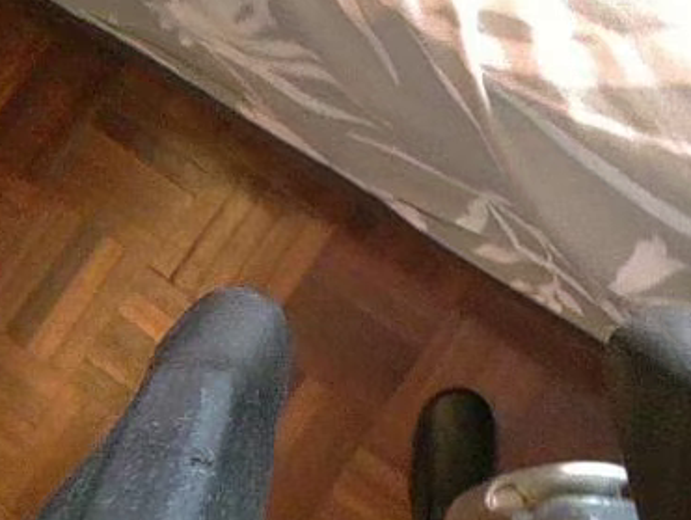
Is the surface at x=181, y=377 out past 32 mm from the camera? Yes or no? Yes
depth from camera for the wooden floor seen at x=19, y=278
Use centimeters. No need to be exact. The camera is 73 cm from the wooden floor seen at x=19, y=278.
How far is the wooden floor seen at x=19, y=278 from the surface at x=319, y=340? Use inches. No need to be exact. Best guess: 11 in.
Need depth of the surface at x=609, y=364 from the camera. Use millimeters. Depth: 102 mm.
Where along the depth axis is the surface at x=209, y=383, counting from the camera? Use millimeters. Roughly 73 mm from the viewpoint.
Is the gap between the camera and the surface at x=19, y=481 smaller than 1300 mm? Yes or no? Yes
